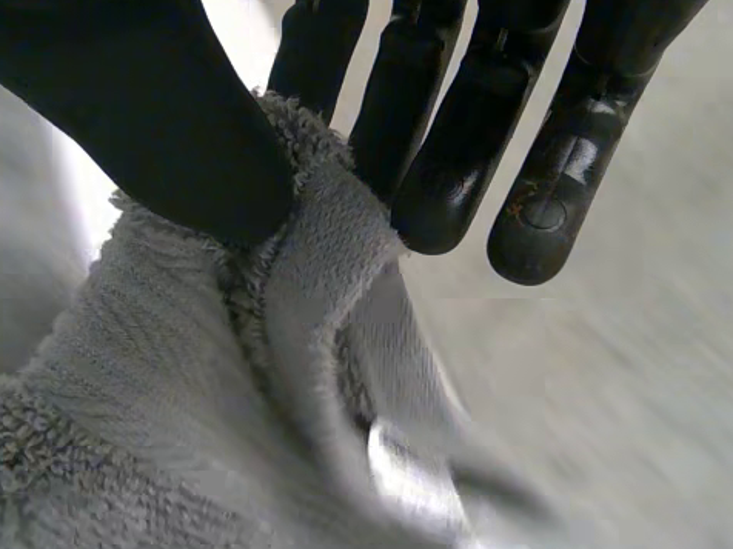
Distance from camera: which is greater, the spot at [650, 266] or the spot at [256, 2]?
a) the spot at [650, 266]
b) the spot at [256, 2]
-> b
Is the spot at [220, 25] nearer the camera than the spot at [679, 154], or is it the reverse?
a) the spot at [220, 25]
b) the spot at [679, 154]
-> b
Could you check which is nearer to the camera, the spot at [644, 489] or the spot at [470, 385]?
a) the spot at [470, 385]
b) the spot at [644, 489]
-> b
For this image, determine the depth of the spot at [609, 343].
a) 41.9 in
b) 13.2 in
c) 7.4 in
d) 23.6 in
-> d
